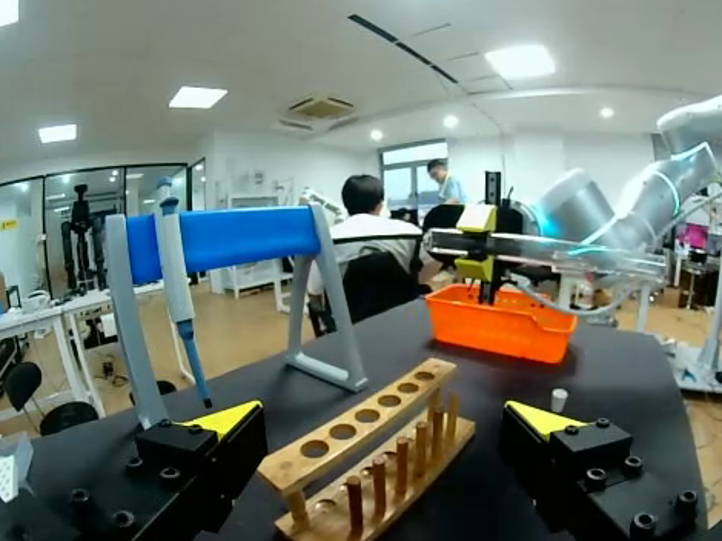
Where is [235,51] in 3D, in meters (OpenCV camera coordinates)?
(-1.157, -1.985, 2.306)

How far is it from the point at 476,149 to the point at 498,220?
5.59 meters

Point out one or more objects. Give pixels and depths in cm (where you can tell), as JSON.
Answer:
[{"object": "rack", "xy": [366, 463]}, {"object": "orange tray", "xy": [498, 321], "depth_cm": 53.6}]

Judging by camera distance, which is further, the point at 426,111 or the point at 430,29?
the point at 426,111

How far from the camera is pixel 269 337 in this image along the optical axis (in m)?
2.86

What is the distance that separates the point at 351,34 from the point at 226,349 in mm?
2899

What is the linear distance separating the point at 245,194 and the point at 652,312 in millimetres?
5775

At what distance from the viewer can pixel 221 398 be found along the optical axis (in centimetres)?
42.9

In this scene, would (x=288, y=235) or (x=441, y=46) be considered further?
(x=441, y=46)

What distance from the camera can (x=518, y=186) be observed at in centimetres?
471.8

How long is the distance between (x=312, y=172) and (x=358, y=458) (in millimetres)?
5692

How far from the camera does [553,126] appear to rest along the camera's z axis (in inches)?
160.87

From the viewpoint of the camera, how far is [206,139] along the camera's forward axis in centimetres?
453.0

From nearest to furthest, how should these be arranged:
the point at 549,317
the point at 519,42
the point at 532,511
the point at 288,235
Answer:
the point at 532,511
the point at 288,235
the point at 549,317
the point at 519,42

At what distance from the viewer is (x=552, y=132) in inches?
164.24

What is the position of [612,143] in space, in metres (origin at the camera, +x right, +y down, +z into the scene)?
(3.794, -2.035, 3.637)

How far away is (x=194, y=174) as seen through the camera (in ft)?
17.16

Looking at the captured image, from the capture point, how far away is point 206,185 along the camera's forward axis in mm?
4544
